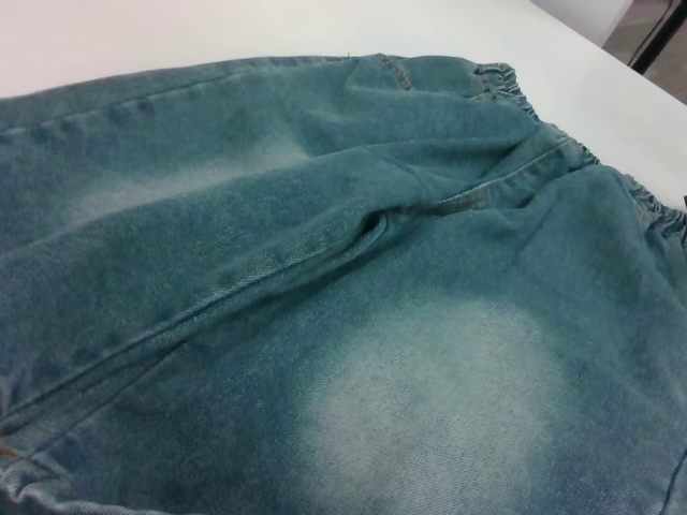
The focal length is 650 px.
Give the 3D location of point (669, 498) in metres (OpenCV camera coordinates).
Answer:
(0.146, 0.104, 0.290)

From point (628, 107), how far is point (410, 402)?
0.524m

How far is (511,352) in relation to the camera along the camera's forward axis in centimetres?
32.2

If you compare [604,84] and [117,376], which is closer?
[117,376]

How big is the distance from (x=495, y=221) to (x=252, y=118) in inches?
6.08

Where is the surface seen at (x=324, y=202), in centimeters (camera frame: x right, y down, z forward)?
(-0.6, -2.8, 31.2)

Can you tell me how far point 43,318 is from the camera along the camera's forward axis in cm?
21.7

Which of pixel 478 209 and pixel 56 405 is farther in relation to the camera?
pixel 478 209

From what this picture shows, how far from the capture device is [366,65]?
46.5cm

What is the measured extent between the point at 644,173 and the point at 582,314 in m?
0.257

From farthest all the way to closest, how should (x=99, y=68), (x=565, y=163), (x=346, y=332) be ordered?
(x=565, y=163) > (x=99, y=68) > (x=346, y=332)

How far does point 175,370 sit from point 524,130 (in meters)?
0.313

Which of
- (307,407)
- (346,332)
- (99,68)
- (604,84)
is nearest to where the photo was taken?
(307,407)

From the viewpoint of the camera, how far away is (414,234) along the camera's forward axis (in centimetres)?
34.2

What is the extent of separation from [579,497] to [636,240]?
19.3 cm

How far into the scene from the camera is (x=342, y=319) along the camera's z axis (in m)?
0.288

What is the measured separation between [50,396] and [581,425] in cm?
22.6

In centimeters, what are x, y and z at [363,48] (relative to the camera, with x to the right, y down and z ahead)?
(2.2, -17.6, 54.3)

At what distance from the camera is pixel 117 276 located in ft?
0.800

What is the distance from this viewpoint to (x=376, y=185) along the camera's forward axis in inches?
12.76

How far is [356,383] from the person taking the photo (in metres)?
0.272

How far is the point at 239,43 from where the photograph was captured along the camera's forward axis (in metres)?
0.470

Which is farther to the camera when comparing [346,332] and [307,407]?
[346,332]
